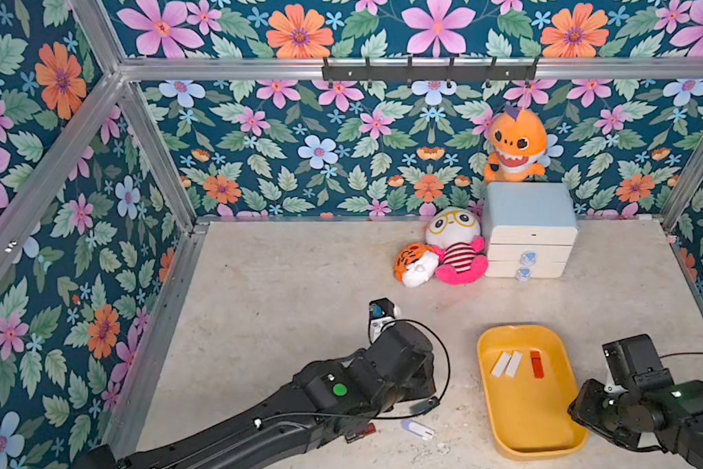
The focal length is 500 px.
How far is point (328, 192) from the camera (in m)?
1.21
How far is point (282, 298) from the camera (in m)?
1.09
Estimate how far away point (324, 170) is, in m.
1.16
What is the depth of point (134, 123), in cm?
103.1
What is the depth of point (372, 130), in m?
1.08
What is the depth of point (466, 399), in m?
0.94
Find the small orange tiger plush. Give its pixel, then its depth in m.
(414, 264), 1.057 m
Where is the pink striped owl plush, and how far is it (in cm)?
(453, 234), 111.1 cm
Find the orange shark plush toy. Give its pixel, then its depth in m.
(517, 143), 0.983 m
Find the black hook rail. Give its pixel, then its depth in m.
(409, 73), 0.938 m
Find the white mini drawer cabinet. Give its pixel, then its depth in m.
(531, 226), 1.006 m
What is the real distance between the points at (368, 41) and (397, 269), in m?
0.46
